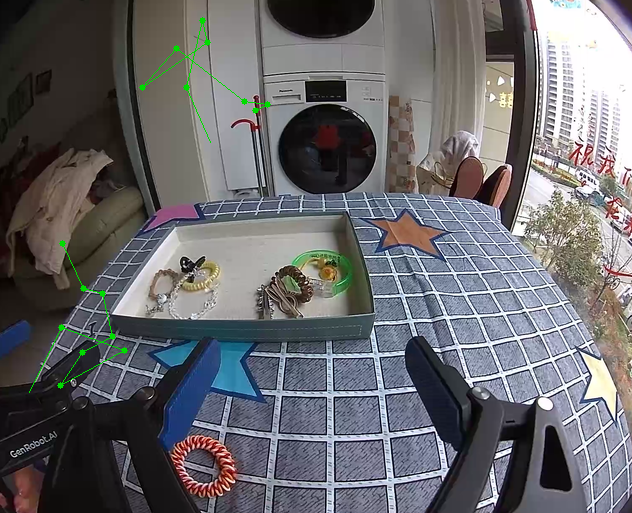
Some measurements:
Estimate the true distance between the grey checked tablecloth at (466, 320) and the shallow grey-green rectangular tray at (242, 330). 23.8cm
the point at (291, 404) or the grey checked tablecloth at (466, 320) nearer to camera The point at (291, 404)
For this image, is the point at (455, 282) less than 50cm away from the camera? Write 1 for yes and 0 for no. 1
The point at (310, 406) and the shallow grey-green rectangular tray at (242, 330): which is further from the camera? The shallow grey-green rectangular tray at (242, 330)
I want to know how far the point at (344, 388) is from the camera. 19.8cm
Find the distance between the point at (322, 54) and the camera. 95.2cm
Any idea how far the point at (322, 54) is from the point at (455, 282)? 119.4cm
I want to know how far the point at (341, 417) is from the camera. 17.7cm
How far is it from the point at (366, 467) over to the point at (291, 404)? 8.2cm
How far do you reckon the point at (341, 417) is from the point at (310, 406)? 2.7cm
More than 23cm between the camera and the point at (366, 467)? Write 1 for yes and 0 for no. 0
